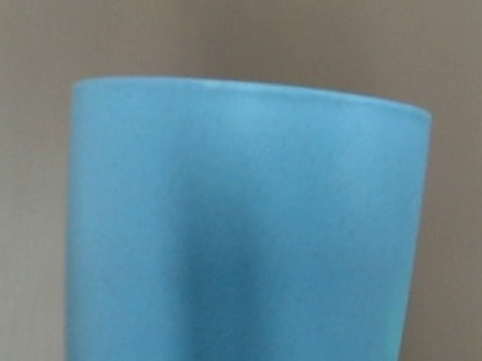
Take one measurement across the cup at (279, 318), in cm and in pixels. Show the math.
Actual span ≈ 6.4 cm
Opposite edges: (66, 309), (403, 324)
Apparent span = √((403 - 66)² + (324 - 309)²) = 337 px
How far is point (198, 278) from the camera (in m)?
0.105
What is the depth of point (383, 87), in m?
0.526
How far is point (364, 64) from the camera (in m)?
0.525
